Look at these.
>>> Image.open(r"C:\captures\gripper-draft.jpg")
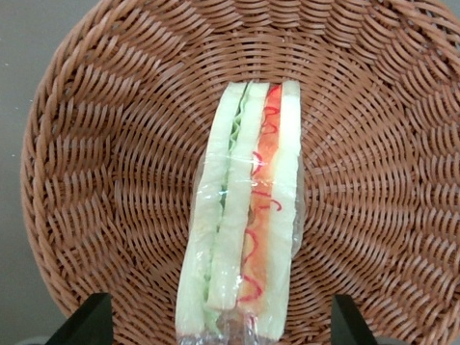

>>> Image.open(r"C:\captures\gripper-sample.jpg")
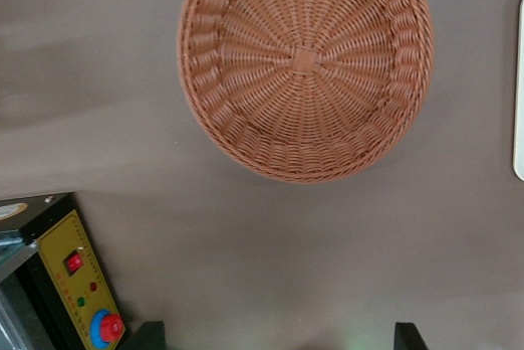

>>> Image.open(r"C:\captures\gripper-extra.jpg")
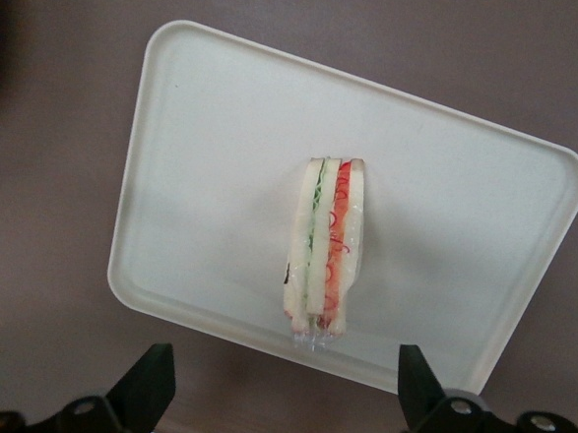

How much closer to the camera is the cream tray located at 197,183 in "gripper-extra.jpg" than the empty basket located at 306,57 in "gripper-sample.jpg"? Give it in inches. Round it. 5 in.
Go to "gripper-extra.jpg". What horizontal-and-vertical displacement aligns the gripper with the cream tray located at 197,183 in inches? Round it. 4 in left, 2 in up.
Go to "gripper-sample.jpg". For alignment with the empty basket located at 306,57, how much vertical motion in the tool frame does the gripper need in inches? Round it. 7 in up.
